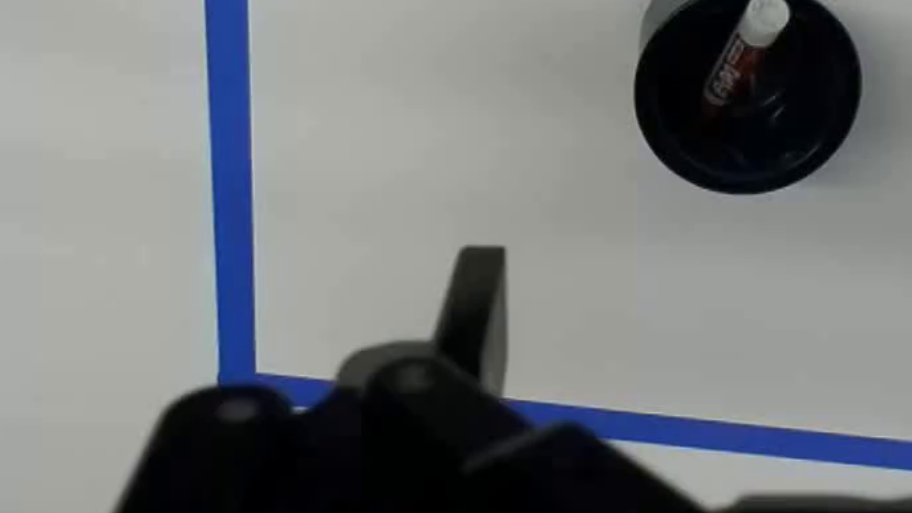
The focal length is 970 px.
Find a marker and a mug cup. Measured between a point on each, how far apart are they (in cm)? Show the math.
Marker: at (741, 56), depth ≈ 44.7 cm
Mug cup: at (748, 180), depth ≈ 46.9 cm
Difference across the image ≈ 5.7 cm
Depth difference = 46.9 - 44.7 = 2.2 cm
Distance = √(difference across the image² + depth difference²) = √(5.7² + 2.2²) = 6.1 cm
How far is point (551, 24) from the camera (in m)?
0.53
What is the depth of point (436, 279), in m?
0.60
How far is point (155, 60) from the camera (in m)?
0.55
